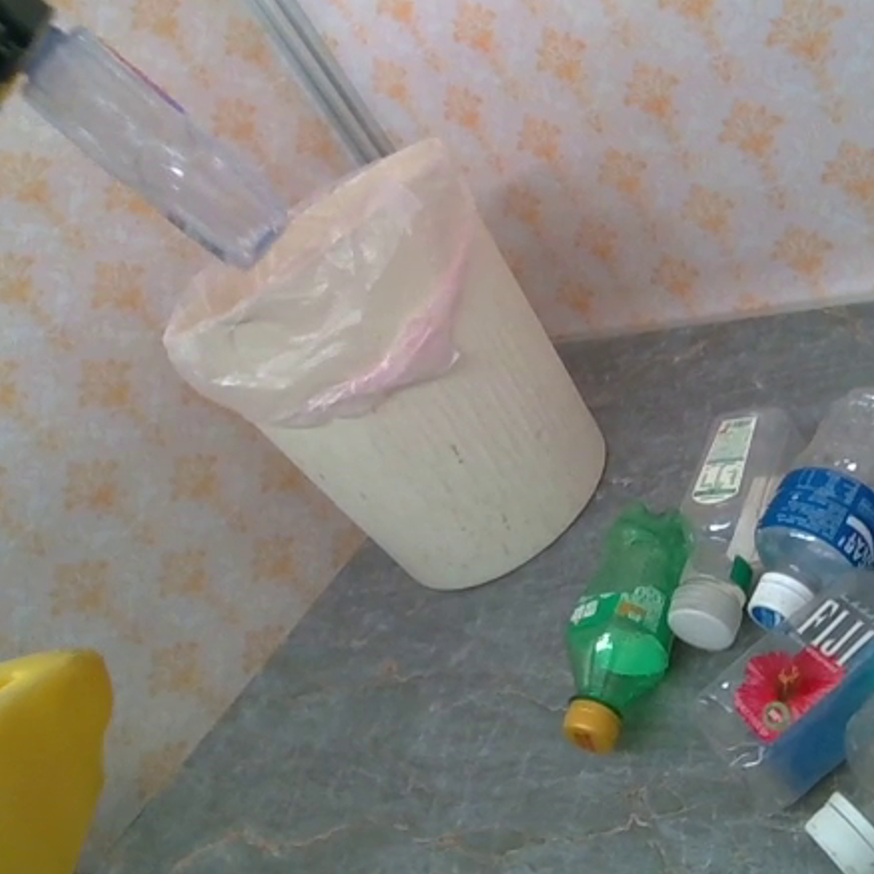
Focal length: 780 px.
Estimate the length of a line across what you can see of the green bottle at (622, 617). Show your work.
Actual size ≈ 15.9 cm
Edge pixels: (596, 751), (645, 507)
Apparent size = √((645 - 596)² + (751 - 507)²) = 249 px
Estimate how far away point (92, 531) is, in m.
0.716
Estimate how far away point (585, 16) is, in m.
0.675
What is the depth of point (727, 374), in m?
0.685
